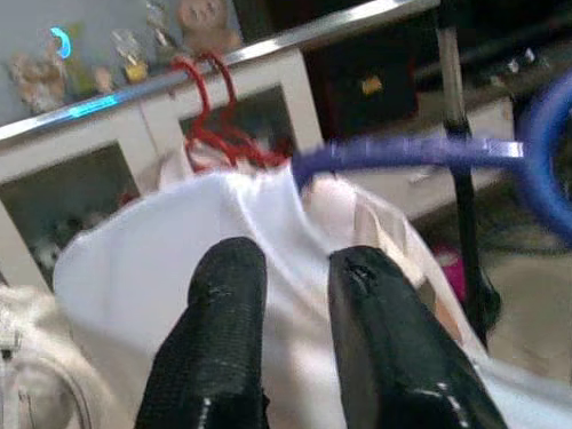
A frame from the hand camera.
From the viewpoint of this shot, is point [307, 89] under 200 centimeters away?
Yes.
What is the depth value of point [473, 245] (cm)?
74.3 centimeters.
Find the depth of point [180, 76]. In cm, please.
44.7 centimeters.
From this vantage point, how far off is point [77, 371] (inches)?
12.8 inches.
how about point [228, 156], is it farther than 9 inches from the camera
Yes.
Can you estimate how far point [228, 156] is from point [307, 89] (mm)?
627 millimeters.
